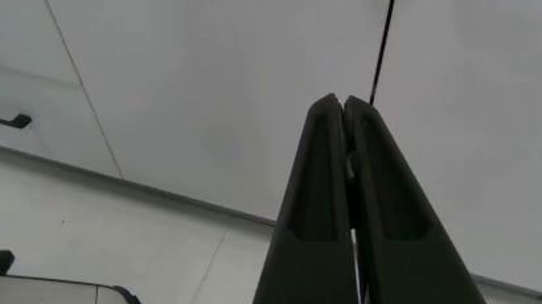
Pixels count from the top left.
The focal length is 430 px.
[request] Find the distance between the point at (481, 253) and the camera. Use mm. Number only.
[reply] 594
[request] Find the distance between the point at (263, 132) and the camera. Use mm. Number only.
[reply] 565
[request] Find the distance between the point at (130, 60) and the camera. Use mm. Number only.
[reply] 536
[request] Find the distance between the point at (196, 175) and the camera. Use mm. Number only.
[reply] 686
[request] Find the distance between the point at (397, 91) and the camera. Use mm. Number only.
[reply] 433
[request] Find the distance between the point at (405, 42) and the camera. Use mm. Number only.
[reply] 388
